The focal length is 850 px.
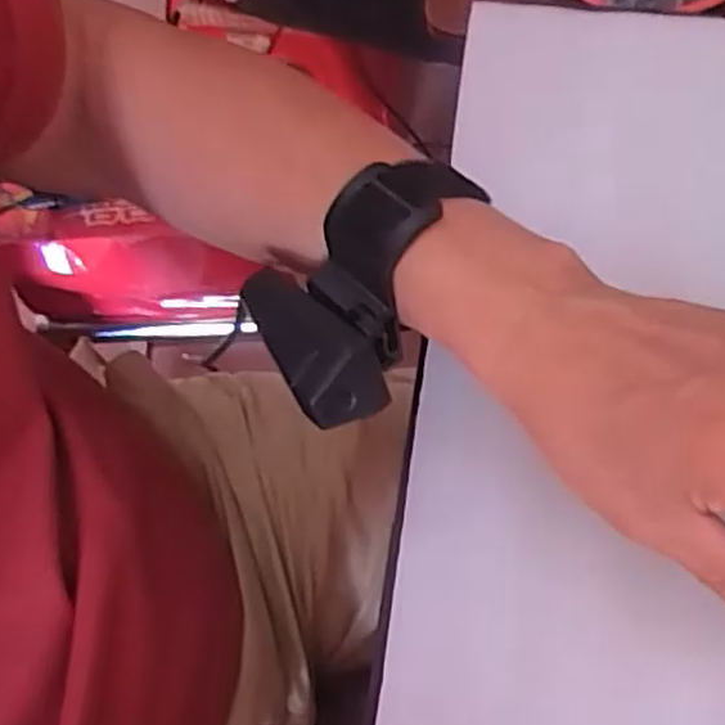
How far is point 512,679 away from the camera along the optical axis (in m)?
0.308

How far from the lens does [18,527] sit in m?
0.326

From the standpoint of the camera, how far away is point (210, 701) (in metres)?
0.415

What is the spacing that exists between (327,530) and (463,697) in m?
0.198

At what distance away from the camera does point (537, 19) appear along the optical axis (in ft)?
1.425

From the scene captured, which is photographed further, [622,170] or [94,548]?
[622,170]

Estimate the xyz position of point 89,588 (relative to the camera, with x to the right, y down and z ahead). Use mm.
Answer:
(-102, 86, 335)

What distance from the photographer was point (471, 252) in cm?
29.0

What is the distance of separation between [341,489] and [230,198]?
213 millimetres

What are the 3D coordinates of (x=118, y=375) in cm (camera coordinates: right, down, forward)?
(-13.4, 0.9, 49.7)

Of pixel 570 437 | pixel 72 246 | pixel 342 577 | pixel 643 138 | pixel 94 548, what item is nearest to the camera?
pixel 570 437

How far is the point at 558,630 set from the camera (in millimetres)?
309

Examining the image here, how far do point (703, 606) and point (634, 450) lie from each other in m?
0.095

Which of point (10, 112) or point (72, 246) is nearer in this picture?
point (10, 112)

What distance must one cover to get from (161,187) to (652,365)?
21.3cm

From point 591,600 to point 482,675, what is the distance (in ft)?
0.164

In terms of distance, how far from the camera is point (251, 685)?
0.440m

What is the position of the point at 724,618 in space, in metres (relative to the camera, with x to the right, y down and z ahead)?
(0.133, 0.094, 0.293)

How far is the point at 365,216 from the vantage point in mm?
302

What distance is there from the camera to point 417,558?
32.5cm

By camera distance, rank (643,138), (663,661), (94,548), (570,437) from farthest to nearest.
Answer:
1. (643,138)
2. (94,548)
3. (663,661)
4. (570,437)

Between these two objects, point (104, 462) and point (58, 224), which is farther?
point (58, 224)

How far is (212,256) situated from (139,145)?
0.460 m
